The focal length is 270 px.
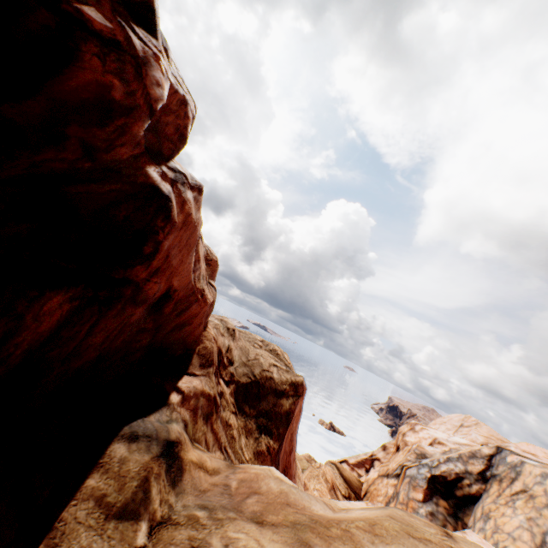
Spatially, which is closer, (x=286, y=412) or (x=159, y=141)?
(x=159, y=141)

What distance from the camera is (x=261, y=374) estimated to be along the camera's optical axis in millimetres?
14219

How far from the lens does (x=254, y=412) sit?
12578 mm

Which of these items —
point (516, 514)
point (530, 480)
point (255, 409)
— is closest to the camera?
point (255, 409)

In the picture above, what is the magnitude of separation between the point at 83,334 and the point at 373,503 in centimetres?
3051

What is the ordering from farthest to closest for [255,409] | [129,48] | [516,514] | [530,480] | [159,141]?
1. [530,480]
2. [516,514]
3. [255,409]
4. [159,141]
5. [129,48]

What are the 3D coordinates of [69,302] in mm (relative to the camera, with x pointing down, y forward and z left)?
(552, 5270, 3927)

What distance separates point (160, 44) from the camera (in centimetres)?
650

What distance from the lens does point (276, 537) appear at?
4.86 metres

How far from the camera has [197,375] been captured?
980 cm

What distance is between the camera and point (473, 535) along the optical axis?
15844 mm

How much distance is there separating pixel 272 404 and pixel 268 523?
813 cm

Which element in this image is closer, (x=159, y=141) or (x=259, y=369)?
(x=159, y=141)

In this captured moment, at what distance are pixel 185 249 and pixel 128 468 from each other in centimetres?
539

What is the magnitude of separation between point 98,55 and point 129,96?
33.8 inches

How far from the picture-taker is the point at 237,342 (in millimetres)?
16266

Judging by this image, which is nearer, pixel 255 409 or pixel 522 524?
pixel 255 409

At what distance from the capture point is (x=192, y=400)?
8.73 m

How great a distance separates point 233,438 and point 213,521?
565 centimetres

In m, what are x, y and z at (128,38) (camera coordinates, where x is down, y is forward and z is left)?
(-4.17, 4.86, 2.59)

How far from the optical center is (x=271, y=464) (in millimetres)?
11203

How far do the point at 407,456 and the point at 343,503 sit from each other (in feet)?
83.0

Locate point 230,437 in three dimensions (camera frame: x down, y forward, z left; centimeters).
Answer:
(626, 1052, 166)
